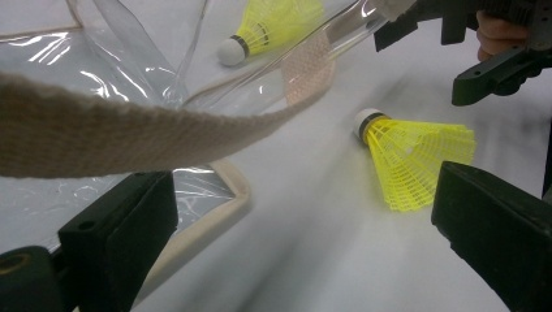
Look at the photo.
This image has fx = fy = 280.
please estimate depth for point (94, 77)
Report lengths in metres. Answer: 0.222 metres
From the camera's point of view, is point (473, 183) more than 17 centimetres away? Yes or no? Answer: No
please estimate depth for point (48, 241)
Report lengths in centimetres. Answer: 13.4 centimetres
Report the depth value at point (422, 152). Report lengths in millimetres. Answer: 202 millimetres
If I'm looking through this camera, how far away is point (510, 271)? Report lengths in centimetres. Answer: 6.1 centimetres
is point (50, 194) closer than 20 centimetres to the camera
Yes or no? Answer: Yes
